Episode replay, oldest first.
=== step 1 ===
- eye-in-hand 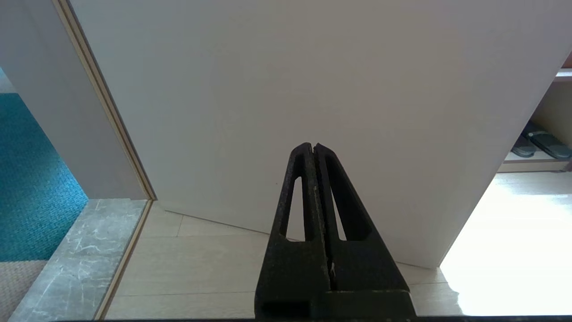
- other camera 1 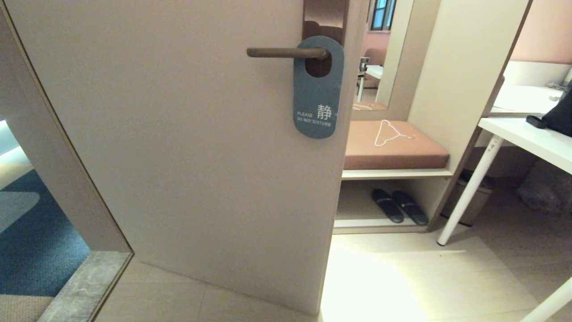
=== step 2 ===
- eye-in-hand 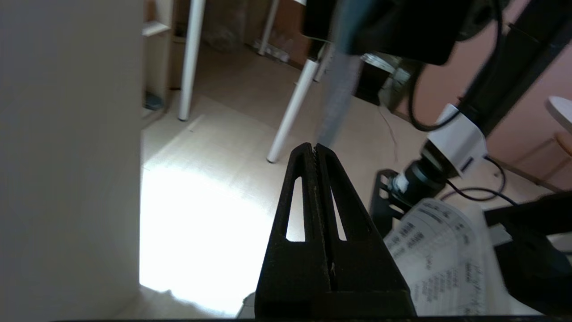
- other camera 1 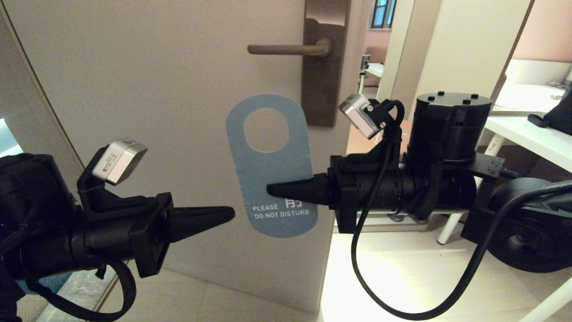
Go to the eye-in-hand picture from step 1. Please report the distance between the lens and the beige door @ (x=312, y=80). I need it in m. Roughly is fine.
That's 0.58 m.

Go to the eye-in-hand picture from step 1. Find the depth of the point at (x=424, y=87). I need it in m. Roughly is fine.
About 0.53 m.

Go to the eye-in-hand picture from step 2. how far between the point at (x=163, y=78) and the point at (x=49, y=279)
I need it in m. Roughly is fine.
Roughly 0.94 m.

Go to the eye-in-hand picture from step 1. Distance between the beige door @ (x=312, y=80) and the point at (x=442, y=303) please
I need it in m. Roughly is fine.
Somewhere around 0.70 m.

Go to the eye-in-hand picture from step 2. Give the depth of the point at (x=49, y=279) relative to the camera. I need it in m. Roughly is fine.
0.46 m, roughly.

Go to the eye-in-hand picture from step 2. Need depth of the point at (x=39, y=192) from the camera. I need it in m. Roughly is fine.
Depth: 0.35 m.

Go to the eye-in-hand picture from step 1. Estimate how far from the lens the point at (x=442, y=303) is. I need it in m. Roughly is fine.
Approximately 0.79 m.

